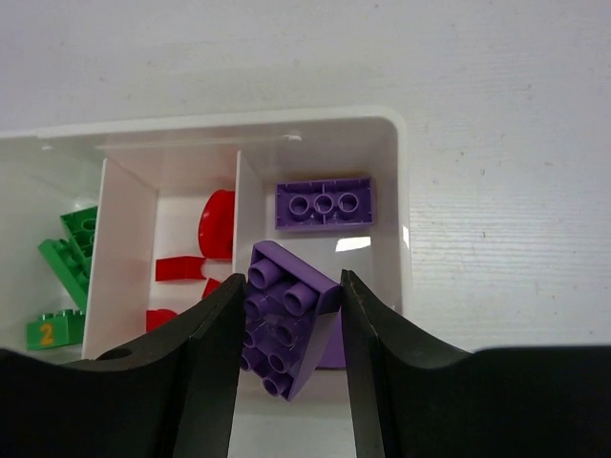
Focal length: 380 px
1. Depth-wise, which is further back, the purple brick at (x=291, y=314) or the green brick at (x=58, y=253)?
the green brick
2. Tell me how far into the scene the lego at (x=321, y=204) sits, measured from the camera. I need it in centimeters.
25.2 centimeters
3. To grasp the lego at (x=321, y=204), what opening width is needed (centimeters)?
3.4 centimeters
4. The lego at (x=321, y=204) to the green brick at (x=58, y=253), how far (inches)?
7.3 inches
